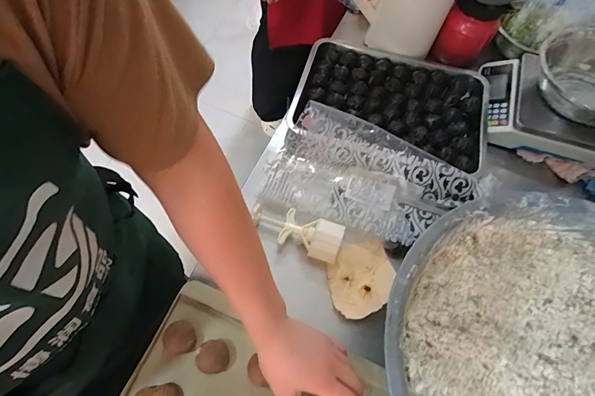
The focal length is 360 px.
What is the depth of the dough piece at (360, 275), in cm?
62.5
